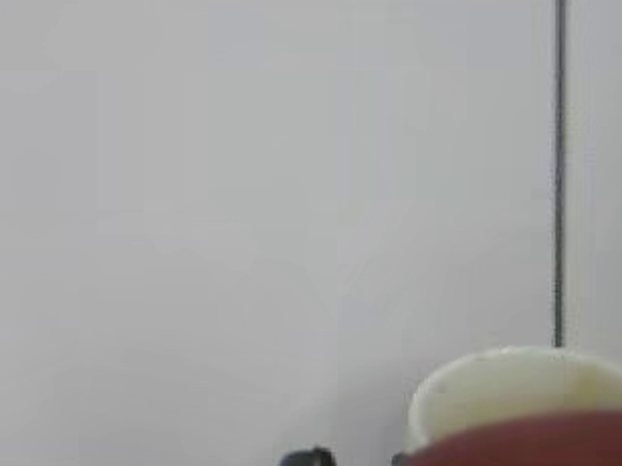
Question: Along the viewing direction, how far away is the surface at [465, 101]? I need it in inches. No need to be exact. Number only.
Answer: 14

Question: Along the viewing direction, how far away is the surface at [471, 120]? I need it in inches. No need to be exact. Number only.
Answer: 14

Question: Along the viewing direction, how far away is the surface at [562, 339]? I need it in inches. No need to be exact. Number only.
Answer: 15

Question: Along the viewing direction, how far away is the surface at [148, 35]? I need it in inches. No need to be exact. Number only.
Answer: 13

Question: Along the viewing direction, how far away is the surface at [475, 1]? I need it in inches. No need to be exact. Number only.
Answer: 13

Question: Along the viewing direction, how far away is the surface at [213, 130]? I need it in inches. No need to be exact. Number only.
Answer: 14

